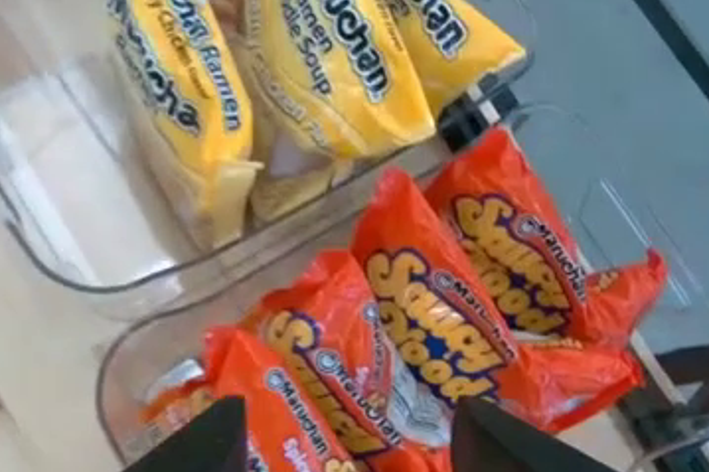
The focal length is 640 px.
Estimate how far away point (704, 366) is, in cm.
34.8
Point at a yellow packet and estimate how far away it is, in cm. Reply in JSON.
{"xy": [463, 48], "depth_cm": 29.4}
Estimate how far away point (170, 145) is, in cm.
25.9
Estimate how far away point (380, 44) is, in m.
0.277
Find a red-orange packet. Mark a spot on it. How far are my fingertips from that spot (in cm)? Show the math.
Where the fingertips would meet: at (352, 424), depth: about 10.9 cm
Red-orange packet: at (488, 196), depth: about 28.8 cm
Ahead = object depth - fingertip depth = 28.8 - 10.9 = 17.9 cm
Right of the fingertips: about 7.9 cm
Down from the fingertips: about -7.2 cm
Straight-line distance = sqrt(ahead^2 + right^2 + down^2) = sqrt(17.9^2 + 7.9^2 + (-7.2)^2) = 20.8 cm
